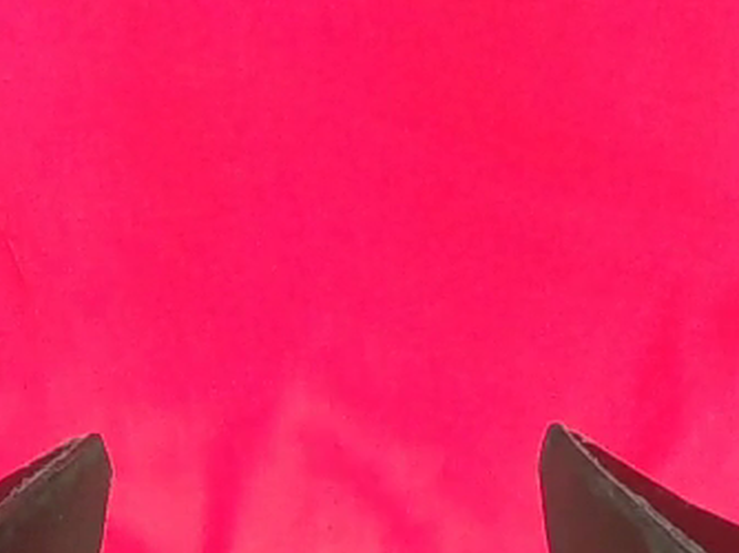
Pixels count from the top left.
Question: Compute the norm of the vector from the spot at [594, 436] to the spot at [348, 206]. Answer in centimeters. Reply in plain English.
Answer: Straight line: 12.3 centimeters.

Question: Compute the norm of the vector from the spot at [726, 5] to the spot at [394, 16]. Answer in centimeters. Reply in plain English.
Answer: Straight line: 11.0 centimeters.

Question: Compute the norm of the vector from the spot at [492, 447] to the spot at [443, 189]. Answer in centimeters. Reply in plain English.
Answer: Straight line: 9.2 centimeters.

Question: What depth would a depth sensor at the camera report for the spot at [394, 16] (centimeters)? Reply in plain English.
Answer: It's roughly 26.8 centimeters from the lens.

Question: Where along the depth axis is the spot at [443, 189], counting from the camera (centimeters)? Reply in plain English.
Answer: Maybe 28.0 centimeters.

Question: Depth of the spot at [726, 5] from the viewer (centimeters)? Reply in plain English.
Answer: I'd say 29.1 centimeters.

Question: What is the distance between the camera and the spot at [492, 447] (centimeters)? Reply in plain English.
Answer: It's about 30.1 centimeters away.

